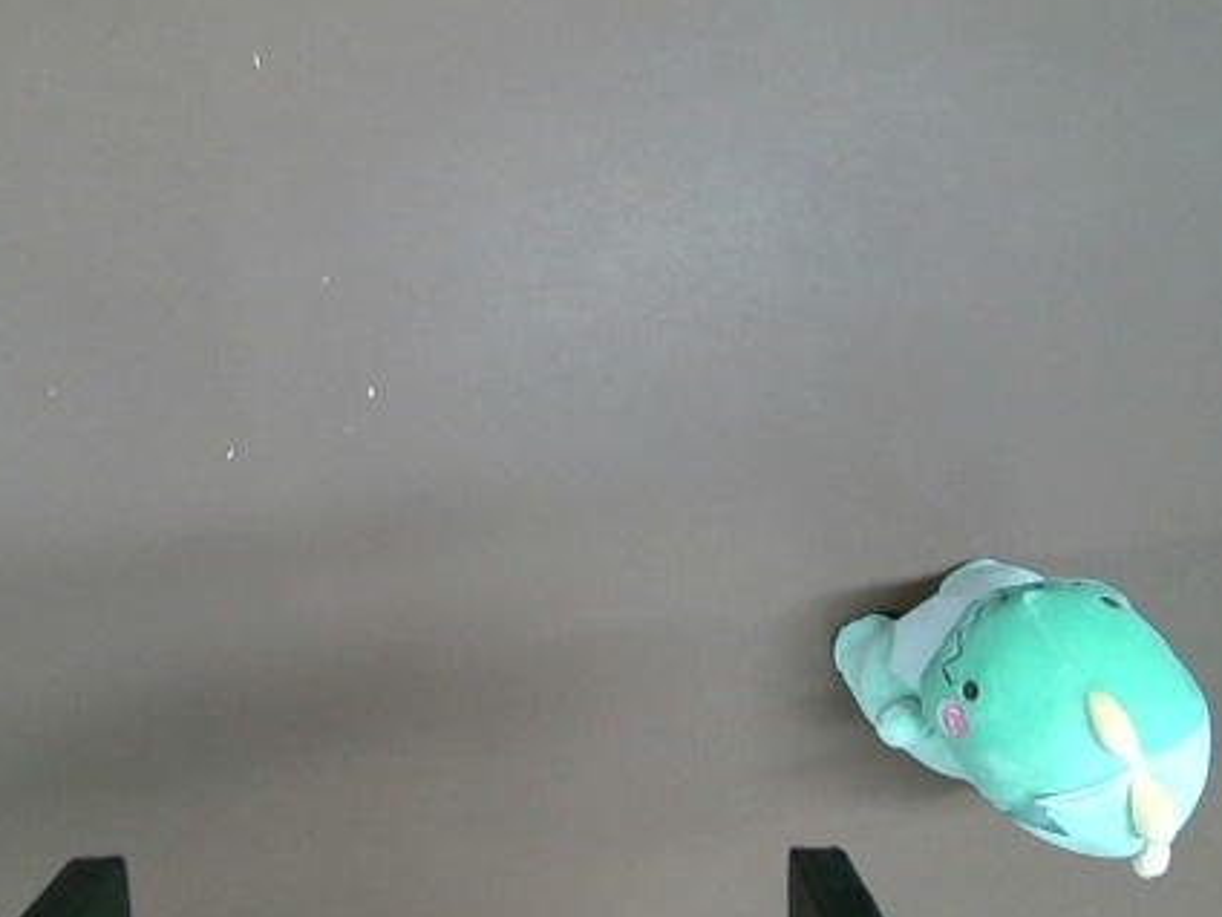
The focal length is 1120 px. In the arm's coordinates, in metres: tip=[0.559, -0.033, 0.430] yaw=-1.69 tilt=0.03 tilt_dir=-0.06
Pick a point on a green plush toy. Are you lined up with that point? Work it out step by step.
Green plush toy: at (1024, 684)
Going straight down, the gripper lands at: (508, 511)
Offset right in the picture ≈ 0.201 m
Offset up in the picture ≈ -0.049 m
Picture right, in the arm's axes = (cos(yaw), sin(yaw)) = (cos(-1.69), sin(-1.69)) = (-0.119, -0.993)
Picture up, in the arm's axes = (-sin(yaw), cos(yaw)) = (0.993, -0.119)
Move = offset right × picture right + offset up × picture up = 0.201 × (-0.119, -0.993) + (-0.049) × (0.993, -0.119) = (-0.073, -0.194) m
Goal = tip + move = (0.559, -0.033) + (-0.073, -0.194) = (0.486, -0.227) m
Length of the move = √((-0.073)² + (-0.194)²) = 0.207 m
Lined up (within 0.02 m)? 0.207 ≥ 0.02, so no
